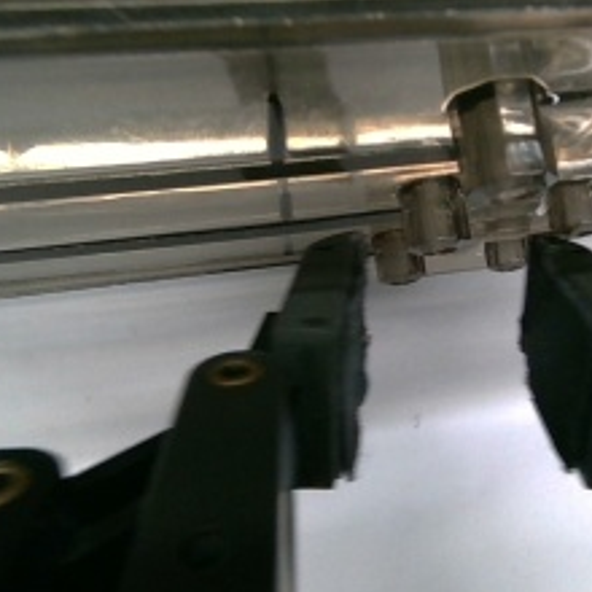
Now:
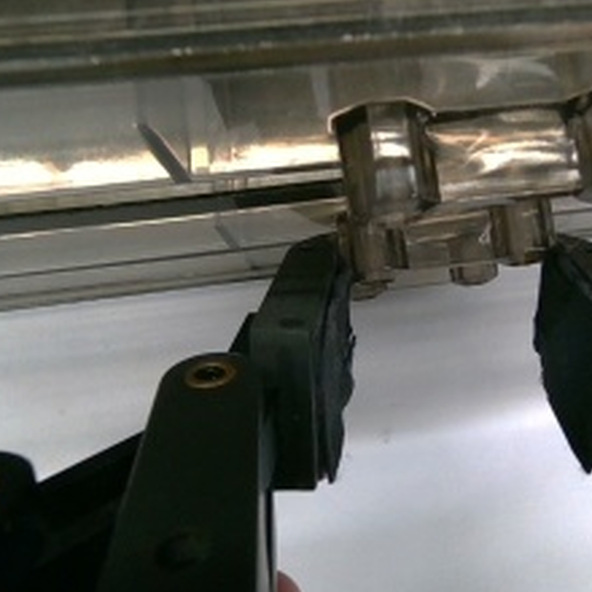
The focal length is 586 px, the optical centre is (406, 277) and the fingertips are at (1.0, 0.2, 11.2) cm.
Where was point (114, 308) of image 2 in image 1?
[142, 292]
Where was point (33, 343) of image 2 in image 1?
[57, 328]
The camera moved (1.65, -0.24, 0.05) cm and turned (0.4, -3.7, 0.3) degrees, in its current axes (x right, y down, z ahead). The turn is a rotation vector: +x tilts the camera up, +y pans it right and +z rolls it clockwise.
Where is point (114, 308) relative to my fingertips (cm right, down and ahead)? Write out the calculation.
Match in image 1: (142, 292)
Lens distortion: small
With the camera's turn undone = (142, 292) rotated by (-0.4, 3.7, -0.3) degrees = (186, 297)
Shift in x = 186 - 114 = 72 px
Pixels from centre = 186 - 406 = -220 px
Depth = (focal length × move right - pixels from centre × move ahead) / shift = (586 × 1.65 - (-220) × 0.05) / 72 = (966.9 - (-11)) / 72 = 977.9 / 72 = 13.6 cm
Right of the camera = (x - centre x) × depth / focal length = (114 - 406) × 13.6 / 586 = -6.8 cm
Down from the camera = (y - centre y) × depth / focal length = (308 - 277) × 13.6 / 586 = 0.7 cm
From the fingertips = (right, down, depth) - fingertips = (-6.8, 0.7, 13.6) - (1.0, 0.2, 11.2) = (-7.8, 0.5, 2.4) cm
Would closing now pinch that exact spot? no
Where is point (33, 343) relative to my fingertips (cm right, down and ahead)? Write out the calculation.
Match in image 1: (57, 328)
Lens distortion: small
With the camera's turn undone = (57, 328) rotated by (-0.4, 3.7, -0.3) degrees = (107, 332)
Shift in x = 107 - 33 = 74 px
Pixels from centre = 107 - 406 = -299 px
Depth = (focal length × move right - pixels from centre × move ahead) / shift = (586 × 1.65 - (-299) × 0.05) / 74 = (966.9 - (-14.95)) / 74 = 981.85 / 74 = 13.3 cm
Right of the camera = (x - centre x) × depth / focal length = (33 - 406) × 13.3 / 586 = -8.5 cm
Down from the camera = (y - centre y) × depth / focal length = (343 - 277) × 13.3 / 586 = 1.5 cm
From the fingertips = (right, down, depth) - fingertips = (-8.5, 1.5, 13.3) - (1.0, 0.2, 11.2) = (-9.5, 1.3, 2.1) cm
Would closing now pinch that exact spot? no
